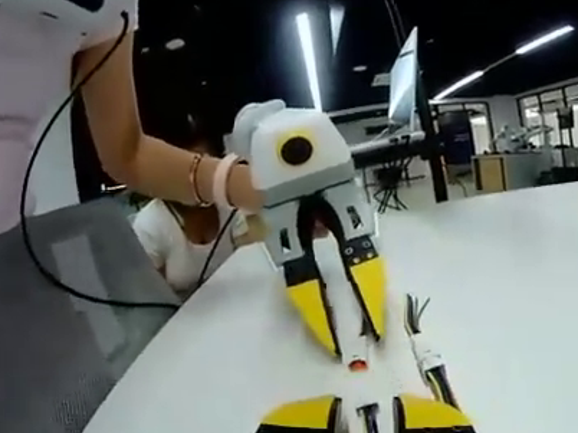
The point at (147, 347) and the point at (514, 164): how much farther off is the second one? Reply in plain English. Just about 3582 millimeters.
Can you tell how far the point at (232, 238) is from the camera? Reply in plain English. About 830 millimeters from the camera.
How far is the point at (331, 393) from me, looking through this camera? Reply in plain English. The camera is 134 millimeters from the point at (331, 393).
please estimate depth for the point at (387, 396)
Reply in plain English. Maybe 119 millimeters.
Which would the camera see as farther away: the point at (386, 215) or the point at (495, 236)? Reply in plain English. Looks like the point at (386, 215).
